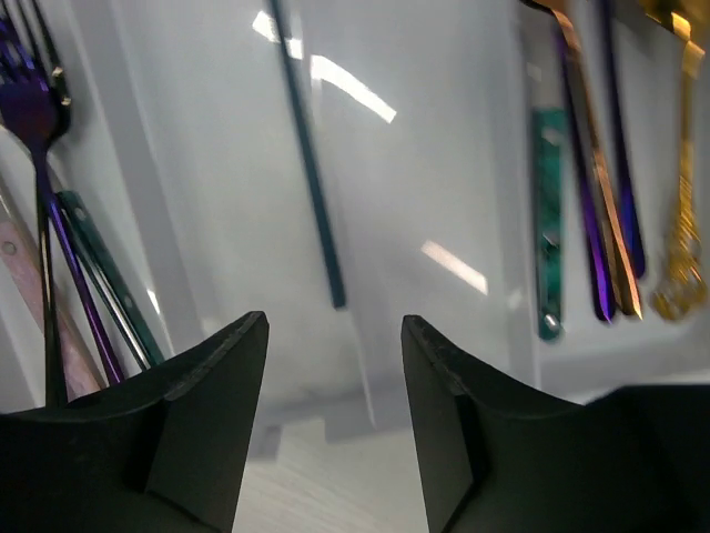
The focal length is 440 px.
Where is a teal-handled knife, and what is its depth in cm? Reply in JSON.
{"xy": [94, 255], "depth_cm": 21.9}
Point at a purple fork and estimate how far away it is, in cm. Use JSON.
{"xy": [28, 110], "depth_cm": 19.7}
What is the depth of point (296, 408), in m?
0.25
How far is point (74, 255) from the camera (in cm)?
21.7
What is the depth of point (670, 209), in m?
0.21
